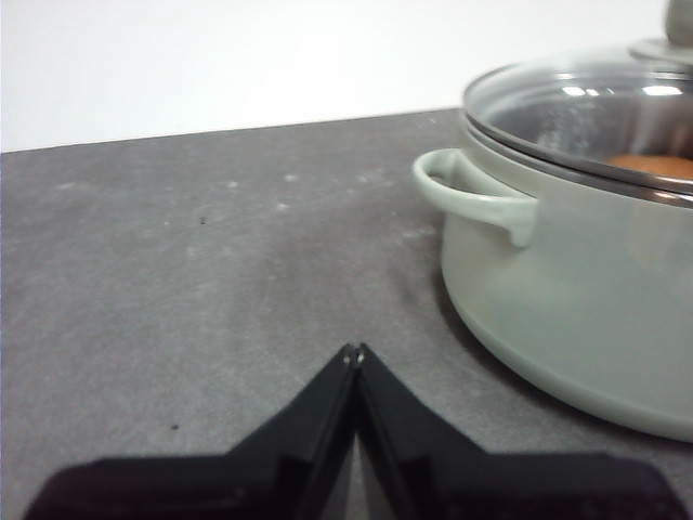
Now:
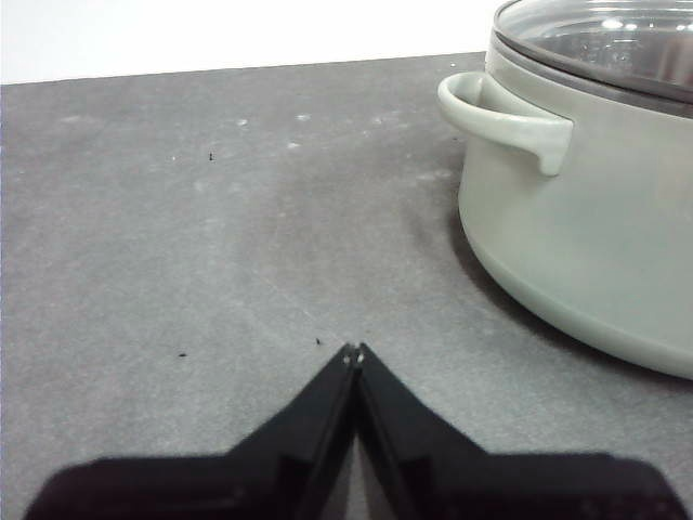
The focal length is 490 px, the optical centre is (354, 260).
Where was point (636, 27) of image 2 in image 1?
[597, 94]
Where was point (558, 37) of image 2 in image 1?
[523, 107]
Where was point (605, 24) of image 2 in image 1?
[568, 91]
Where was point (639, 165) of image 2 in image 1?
[601, 240]
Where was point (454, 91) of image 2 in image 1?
[428, 169]
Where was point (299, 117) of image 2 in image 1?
[287, 178]
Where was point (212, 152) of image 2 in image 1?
[204, 215]
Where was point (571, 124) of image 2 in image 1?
[536, 201]
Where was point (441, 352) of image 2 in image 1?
hidden
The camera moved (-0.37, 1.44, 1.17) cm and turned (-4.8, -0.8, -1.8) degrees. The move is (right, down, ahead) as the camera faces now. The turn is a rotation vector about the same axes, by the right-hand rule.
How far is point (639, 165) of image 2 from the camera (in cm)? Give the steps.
Match in image 1: (601, 240)
Lens distortion: small
Corrected for the turn = (601, 240) rotated by (4.8, 0.8, 1.8) degrees = (612, 206)
Disparity in y = 206 − 165 = 41 px
Pixels from centre = 206 − 260 = -54 px
Depth = (focal length × move down − pixels from centre × move ahead) ÷ disparity = (490 × 1.44 − (-54) × 1.17) ÷ 41 = (705.6 − (-63.18)) ÷ 41 = 768.78 ÷ 41 = 18.8 cm
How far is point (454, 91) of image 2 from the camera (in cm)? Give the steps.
Match in image 1: (428, 169)
Lens distortion: small
Corrected for the turn = (428, 169) rotated by (4.8, 0.8, 1.8) degrees = (440, 128)
Disparity in y = 128 − 91 = 37 px
Pixels from centre = 128 − 260 = -132 px
Depth = (focal length × move down − pixels from centre × move ahead) ÷ disparity = (490 × 1.44 − (-132) × 1.17) ÷ 37 = (705.6 − (-154.44)) ÷ 37 = 860.04 ÷ 37 = 23.2 cm
